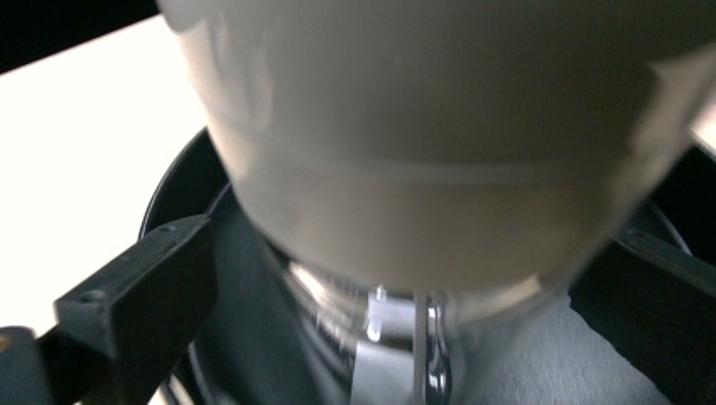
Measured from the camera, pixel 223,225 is 19 cm away.
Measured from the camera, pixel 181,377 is 14 cm away.
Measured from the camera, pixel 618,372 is 14 cm away.
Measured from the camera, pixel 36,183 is 23 cm away.
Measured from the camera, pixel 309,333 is 16 cm away.
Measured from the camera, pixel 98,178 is 23 cm away.
